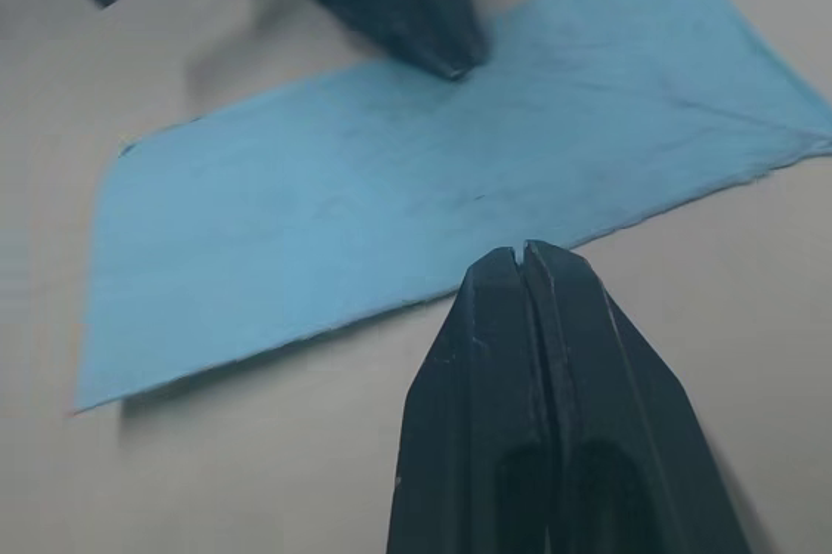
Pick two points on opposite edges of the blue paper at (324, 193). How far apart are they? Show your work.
Physical size ≈ 14.8 cm
Endpoints: (92, 277), (756, 38)
Apparent size = √((756 - 92)² + (277 - 38)²) = 706 px
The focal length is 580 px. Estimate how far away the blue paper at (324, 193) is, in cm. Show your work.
Distance from the camera = focal length · physical size / apparent size = 580 · 14.8 / 706 = 12.2 cm
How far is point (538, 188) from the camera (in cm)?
11.2
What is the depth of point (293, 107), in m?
0.15
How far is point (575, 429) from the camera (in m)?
0.06
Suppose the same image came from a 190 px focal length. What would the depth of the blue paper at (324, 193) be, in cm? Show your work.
Distance from the camera = focal length · physical size / apparent size = 190 · 14.8 / 706 = 4.0 cm
